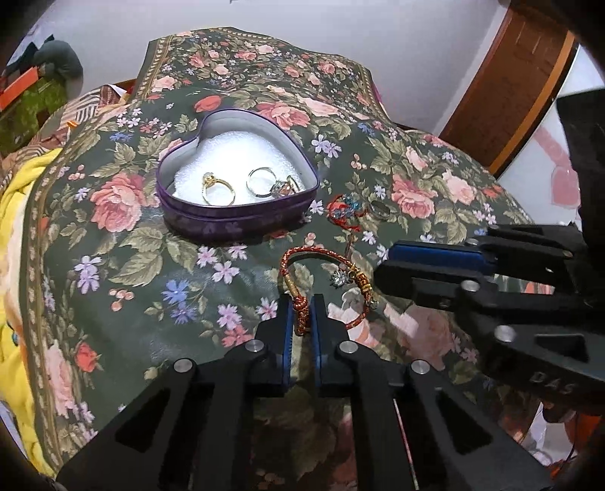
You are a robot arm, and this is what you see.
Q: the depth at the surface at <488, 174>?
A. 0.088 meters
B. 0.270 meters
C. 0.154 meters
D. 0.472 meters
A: B. 0.270 meters
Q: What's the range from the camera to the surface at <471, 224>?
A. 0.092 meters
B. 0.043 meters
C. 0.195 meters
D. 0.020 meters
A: C. 0.195 meters
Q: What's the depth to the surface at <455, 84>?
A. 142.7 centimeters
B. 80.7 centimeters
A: A. 142.7 centimeters
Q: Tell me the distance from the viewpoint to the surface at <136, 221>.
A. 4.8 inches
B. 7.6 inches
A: A. 4.8 inches
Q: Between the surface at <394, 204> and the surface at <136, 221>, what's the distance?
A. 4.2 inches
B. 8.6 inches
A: B. 8.6 inches
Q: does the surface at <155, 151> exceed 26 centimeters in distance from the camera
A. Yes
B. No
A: B. No
